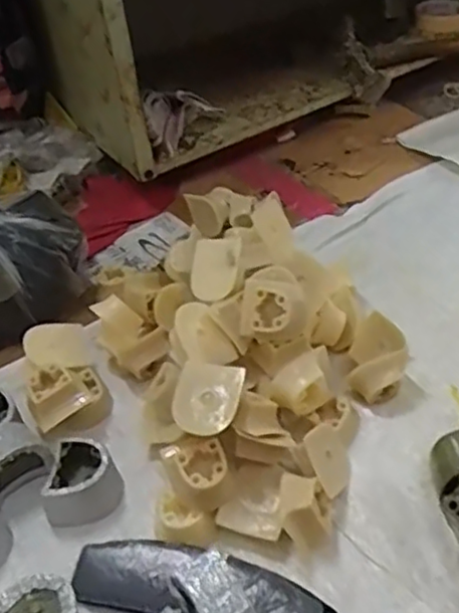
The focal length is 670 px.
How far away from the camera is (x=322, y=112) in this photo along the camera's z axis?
853 millimetres

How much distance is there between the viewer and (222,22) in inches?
35.27

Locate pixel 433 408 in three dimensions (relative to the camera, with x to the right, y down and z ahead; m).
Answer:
(0.154, 0.076, 0.505)

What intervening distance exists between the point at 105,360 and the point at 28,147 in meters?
0.294

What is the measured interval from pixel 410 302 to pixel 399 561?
22.9 cm

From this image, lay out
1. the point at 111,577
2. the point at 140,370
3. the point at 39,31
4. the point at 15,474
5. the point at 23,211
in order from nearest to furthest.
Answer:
the point at 111,577 < the point at 15,474 < the point at 140,370 < the point at 23,211 < the point at 39,31

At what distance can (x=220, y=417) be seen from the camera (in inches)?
16.95

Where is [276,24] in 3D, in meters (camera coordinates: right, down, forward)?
(0.072, -0.437, 0.994)

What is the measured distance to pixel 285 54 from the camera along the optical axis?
1064 millimetres

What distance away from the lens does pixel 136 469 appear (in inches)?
19.81

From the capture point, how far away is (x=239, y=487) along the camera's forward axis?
0.448 m

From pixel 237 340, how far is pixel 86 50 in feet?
1.347

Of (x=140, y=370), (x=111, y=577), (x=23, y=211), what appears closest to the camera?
(x=111, y=577)

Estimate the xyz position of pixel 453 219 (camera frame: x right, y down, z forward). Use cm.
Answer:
(22.7, -8.8, 65.8)

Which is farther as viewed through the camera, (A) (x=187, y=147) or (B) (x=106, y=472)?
(A) (x=187, y=147)

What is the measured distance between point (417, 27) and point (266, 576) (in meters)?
0.799

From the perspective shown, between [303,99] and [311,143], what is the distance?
0.054 metres

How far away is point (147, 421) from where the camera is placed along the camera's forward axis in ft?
1.676

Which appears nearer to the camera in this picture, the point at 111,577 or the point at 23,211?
the point at 111,577

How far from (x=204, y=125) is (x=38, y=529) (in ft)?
1.587

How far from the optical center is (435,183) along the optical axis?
71.8cm

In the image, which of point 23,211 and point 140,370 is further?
point 23,211

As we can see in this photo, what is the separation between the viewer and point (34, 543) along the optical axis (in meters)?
0.460
